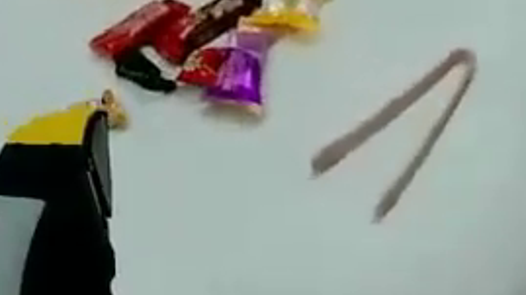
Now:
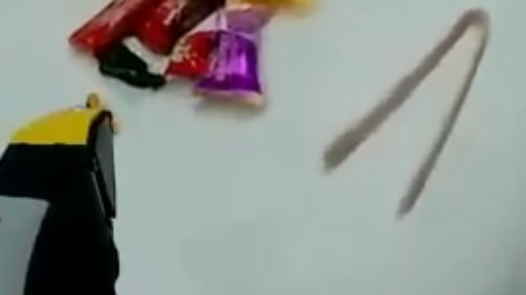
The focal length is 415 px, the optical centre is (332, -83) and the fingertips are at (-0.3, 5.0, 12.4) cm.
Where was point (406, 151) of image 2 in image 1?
[386, 167]
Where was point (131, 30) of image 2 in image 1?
[149, 40]
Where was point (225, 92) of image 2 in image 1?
[231, 101]
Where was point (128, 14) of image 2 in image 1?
[147, 26]
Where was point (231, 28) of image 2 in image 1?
[241, 46]
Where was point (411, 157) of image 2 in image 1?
[390, 173]
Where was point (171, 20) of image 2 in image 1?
[186, 35]
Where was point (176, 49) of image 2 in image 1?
[189, 60]
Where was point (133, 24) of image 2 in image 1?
[151, 35]
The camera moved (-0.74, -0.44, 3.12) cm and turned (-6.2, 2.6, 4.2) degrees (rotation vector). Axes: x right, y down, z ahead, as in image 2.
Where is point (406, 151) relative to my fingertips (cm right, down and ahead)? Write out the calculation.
Match in image 1: (386, 167)
Lens distortion: too large to triangulate
Estimated depth: about 19.0 cm
Right of the camera: about 3.9 cm
Down from the camera: about 12.2 cm
Offset = (right, down, depth) - fingertips = (3.9, 12.2, 19.0) - (-0.3, 5.0, 12.4) = (4.2, 7.2, 6.6) cm
Would the fingertips close on that exact spot? no
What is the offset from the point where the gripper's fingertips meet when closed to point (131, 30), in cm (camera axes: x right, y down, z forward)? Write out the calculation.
Match in image 1: (149, 40)
Lens distortion: too large to triangulate
Estimated depth: about 25.5 cm
Right of the camera: about -13.8 cm
Down from the camera: about 7.8 cm
Offset = (right, down, depth) - fingertips = (-13.8, 7.8, 25.5) - (-0.3, 5.0, 12.4) = (-13.5, 2.8, 13.1) cm
Would the fingertips close on that exact spot? no
